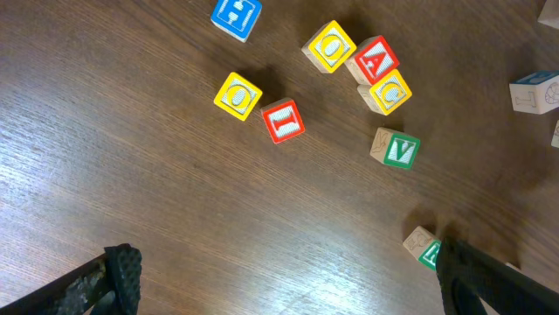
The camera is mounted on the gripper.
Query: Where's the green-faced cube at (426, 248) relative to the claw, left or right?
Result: Right
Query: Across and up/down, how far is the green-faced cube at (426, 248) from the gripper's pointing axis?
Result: Right 0.17 m and down 0.16 m
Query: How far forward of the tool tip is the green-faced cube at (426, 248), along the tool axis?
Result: 0.17 m
